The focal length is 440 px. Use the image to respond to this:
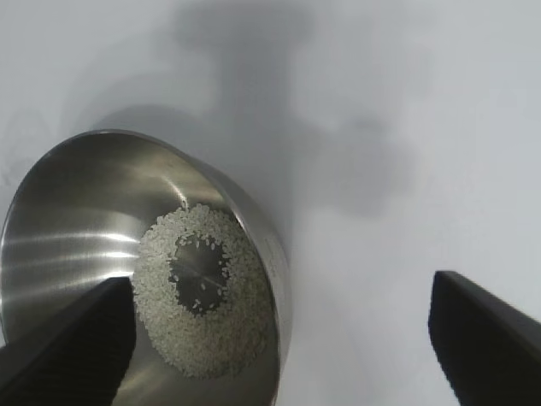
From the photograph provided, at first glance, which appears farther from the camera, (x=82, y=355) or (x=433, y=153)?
(x=433, y=153)

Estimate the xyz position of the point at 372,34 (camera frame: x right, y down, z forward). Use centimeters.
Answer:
(6.1, -10.2, 26.4)

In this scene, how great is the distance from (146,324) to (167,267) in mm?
40

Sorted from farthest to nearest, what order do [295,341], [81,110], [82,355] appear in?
[81,110]
[295,341]
[82,355]

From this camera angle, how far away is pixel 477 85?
24.3cm

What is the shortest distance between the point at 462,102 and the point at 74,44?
29.1 centimetres

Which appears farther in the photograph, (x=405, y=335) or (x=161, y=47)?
(x=161, y=47)

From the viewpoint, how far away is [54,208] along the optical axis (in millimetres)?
256

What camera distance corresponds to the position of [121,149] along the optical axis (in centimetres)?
24.3

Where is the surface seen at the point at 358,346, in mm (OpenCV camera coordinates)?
(54, 87, 269)

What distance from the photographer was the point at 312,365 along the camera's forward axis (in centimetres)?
28.0

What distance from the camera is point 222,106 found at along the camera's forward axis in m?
0.301

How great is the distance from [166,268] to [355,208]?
0.134 m

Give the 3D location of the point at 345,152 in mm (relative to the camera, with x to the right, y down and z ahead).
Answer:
(47, -31, 271)

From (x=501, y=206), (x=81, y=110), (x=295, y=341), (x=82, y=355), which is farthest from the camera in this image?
(x=81, y=110)

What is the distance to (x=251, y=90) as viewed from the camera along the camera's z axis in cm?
29.3

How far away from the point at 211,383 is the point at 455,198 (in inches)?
7.20

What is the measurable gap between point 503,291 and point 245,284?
14.8 centimetres

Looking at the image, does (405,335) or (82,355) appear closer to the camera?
(82,355)

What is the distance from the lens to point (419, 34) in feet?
0.833

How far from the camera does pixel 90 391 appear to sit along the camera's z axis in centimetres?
9.6

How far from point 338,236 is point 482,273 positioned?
0.082 metres

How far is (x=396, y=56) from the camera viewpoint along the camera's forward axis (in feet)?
0.848
